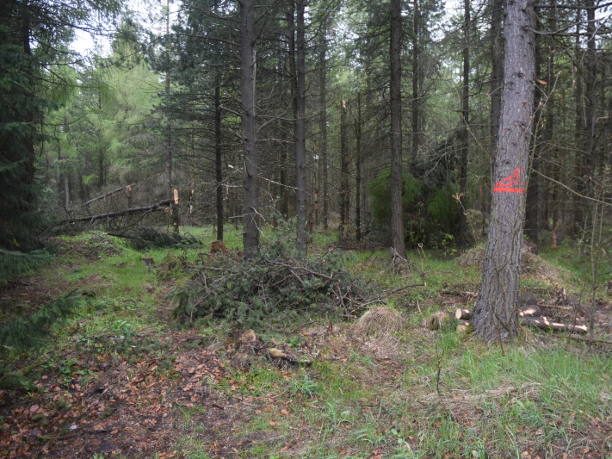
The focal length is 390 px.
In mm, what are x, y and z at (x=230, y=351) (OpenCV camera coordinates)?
(-1022, 1643, 5272)

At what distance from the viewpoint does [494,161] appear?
5.80 meters

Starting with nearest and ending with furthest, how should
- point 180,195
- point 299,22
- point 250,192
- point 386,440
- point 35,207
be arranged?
point 386,440
point 35,207
point 250,192
point 299,22
point 180,195

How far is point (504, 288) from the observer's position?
17.4 feet

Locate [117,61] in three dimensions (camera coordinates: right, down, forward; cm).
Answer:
(-461, -409, 951)

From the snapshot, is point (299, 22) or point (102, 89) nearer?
point (102, 89)

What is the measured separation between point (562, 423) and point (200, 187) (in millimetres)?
20408

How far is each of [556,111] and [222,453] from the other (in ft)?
60.7

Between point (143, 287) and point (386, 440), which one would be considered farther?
point (143, 287)

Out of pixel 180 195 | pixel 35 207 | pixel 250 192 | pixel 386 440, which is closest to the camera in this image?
pixel 386 440

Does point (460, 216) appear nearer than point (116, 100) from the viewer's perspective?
Yes

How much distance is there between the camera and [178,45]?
1064 centimetres

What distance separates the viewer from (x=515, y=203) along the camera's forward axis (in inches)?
207

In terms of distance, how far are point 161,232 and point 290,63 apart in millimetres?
7599

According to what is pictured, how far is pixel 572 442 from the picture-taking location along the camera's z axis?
3078 millimetres

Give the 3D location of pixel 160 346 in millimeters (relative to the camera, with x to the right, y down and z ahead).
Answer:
(-2013, 1618, 5399)

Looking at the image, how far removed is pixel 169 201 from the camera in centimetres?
1431

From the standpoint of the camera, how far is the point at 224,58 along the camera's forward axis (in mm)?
12292

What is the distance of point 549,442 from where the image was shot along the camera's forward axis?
311 centimetres

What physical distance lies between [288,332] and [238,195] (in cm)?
1558

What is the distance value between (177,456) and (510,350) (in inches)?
154

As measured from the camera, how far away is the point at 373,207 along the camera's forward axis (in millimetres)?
15058

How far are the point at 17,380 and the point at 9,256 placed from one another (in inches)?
46.8
